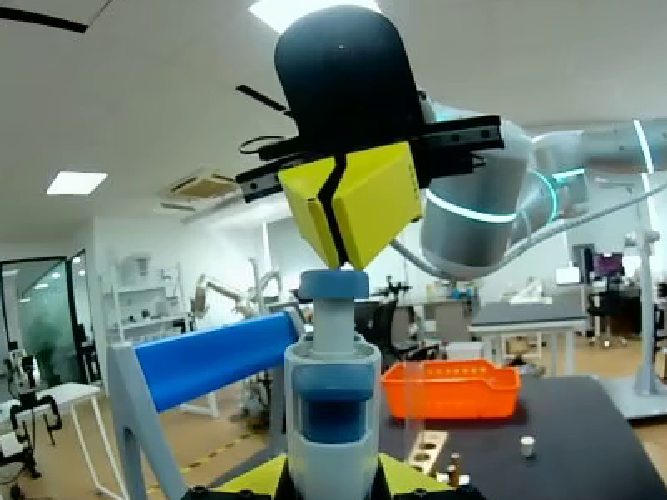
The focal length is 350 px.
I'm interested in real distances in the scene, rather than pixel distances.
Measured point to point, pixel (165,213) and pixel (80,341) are 255.1 cm apart.
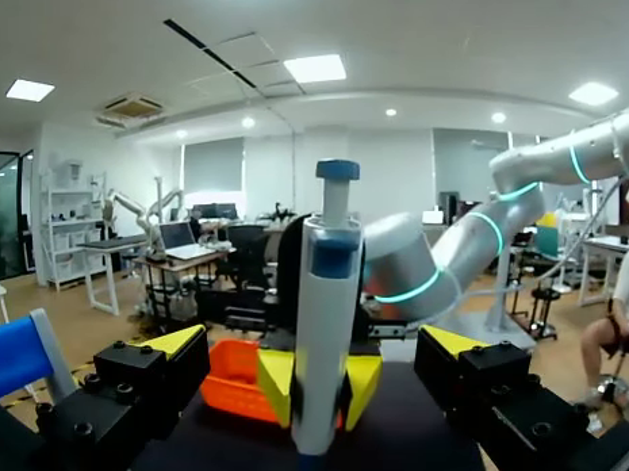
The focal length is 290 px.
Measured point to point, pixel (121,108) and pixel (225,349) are 416.9 cm apart.
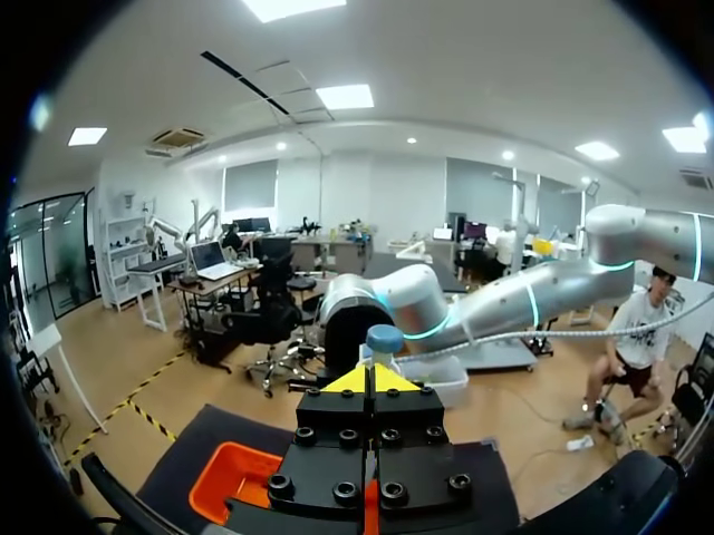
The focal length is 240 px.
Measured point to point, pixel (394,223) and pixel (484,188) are 219.5 cm apart.
